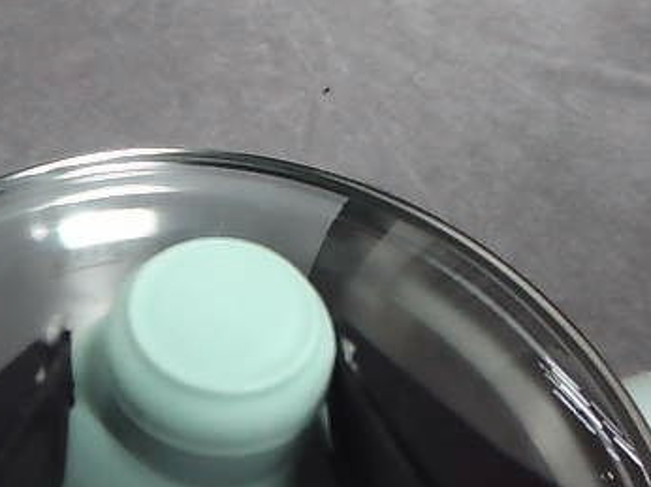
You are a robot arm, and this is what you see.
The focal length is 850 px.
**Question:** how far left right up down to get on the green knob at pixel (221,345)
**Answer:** 0 cm right, then 1 cm up.

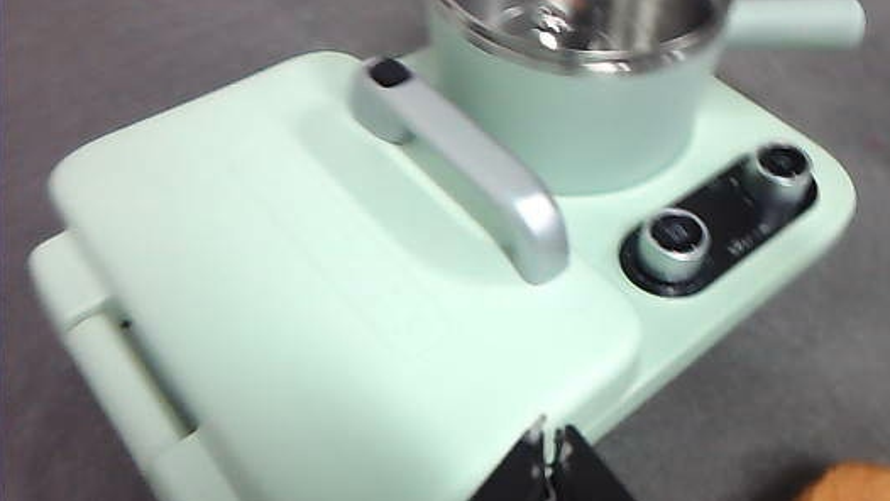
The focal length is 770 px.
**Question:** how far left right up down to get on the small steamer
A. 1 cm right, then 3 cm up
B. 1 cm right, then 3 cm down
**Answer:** A

